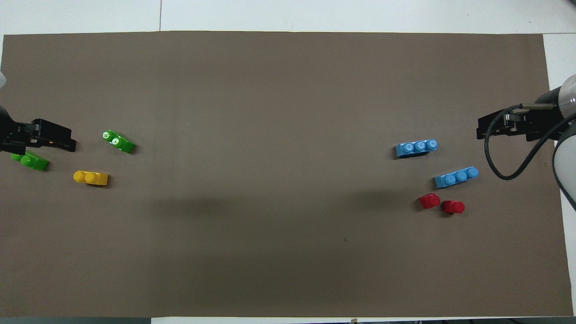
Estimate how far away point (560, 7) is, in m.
0.913
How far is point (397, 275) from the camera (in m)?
0.821
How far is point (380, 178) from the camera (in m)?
0.852
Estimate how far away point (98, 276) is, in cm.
81.6
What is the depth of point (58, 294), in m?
0.814
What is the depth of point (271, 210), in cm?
84.4
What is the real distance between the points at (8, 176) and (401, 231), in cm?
109.1
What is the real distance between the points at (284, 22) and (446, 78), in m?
0.496
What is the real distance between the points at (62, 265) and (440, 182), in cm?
103.6
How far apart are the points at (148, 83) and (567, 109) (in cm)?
91.2
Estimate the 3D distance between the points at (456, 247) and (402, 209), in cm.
17.6
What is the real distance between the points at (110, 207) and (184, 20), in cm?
57.4
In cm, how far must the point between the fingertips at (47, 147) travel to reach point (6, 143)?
9.5
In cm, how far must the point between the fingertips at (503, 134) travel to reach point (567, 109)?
18.4
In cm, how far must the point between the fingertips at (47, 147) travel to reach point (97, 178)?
28.4
